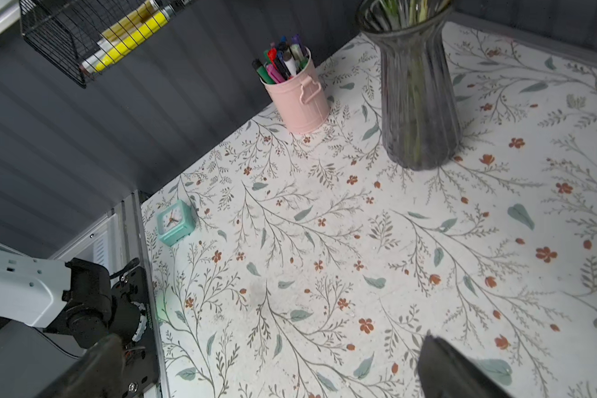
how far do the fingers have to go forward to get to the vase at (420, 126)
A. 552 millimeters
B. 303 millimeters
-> B
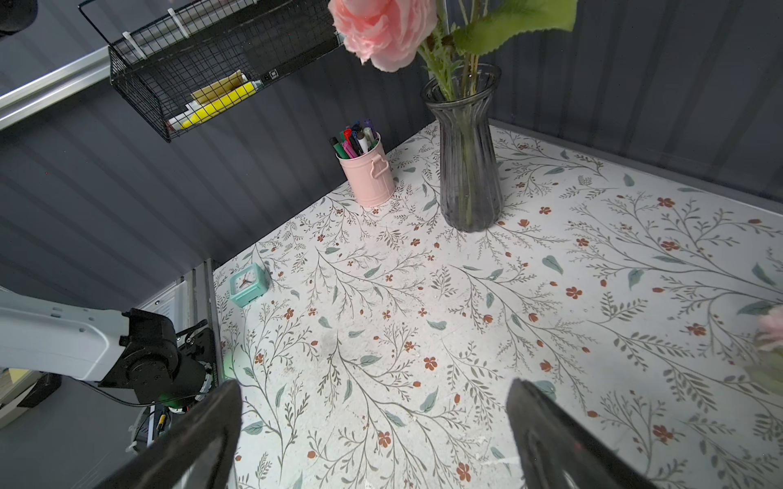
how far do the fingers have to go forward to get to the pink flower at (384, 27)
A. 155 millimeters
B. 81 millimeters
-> A
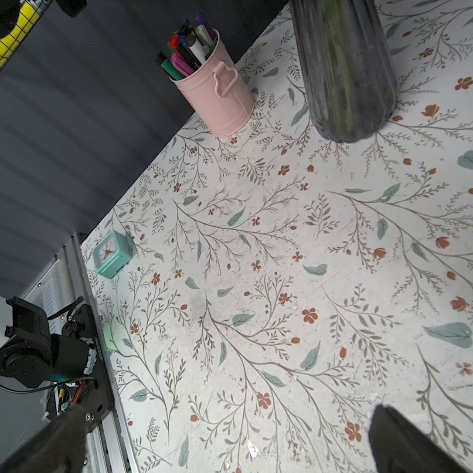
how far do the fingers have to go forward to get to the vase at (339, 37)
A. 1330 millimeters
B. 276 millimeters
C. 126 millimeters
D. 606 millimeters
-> B
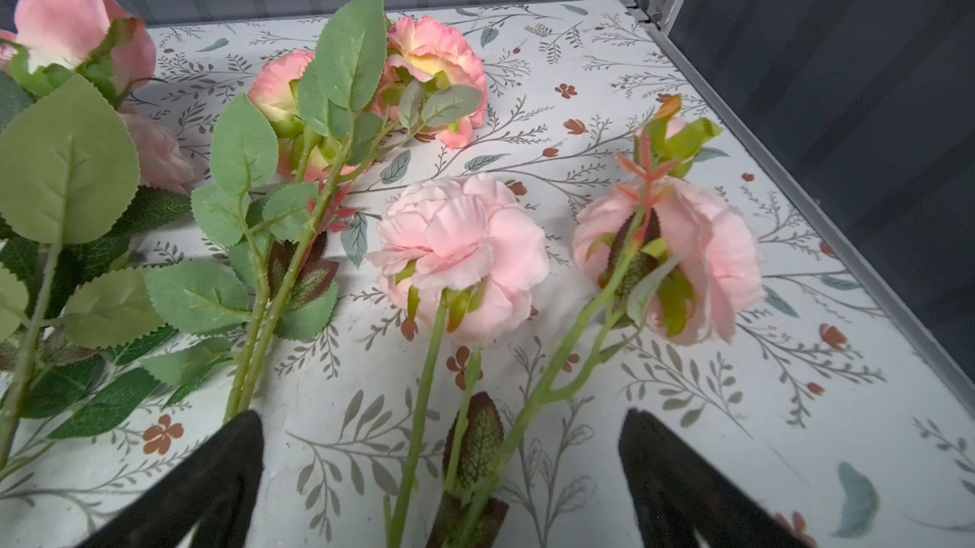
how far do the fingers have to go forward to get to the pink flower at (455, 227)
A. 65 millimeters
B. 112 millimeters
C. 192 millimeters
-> A
